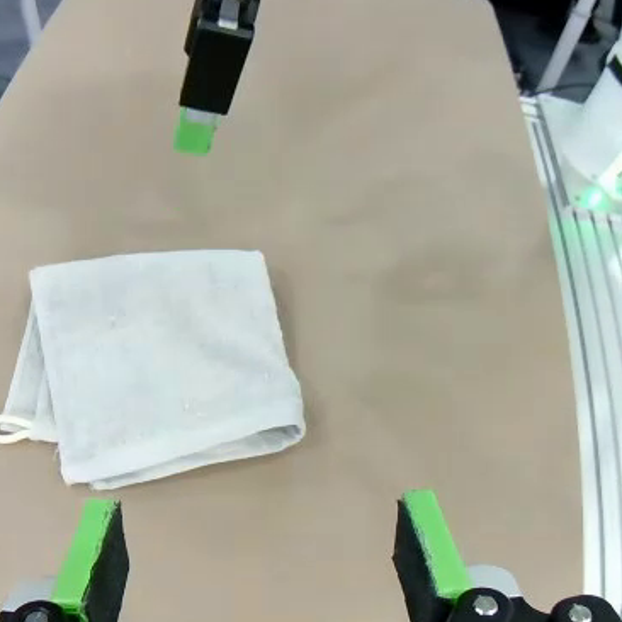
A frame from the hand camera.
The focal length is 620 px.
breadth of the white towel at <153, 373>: 21.8 centimeters.
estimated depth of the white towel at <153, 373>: 46.5 centimeters.
